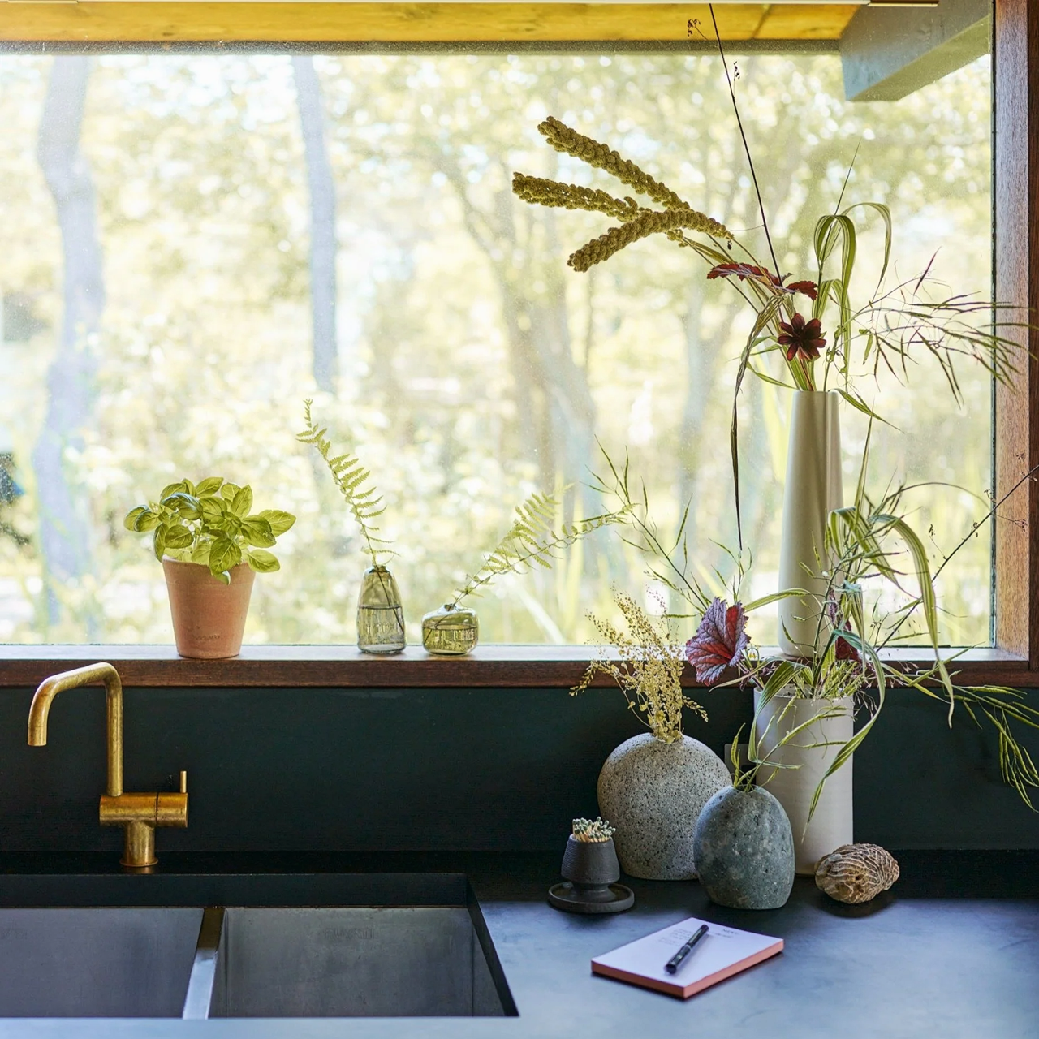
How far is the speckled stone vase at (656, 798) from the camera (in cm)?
163.8
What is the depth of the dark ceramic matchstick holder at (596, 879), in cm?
155.6
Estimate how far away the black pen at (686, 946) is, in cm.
133.9
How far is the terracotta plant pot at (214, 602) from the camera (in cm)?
179.4
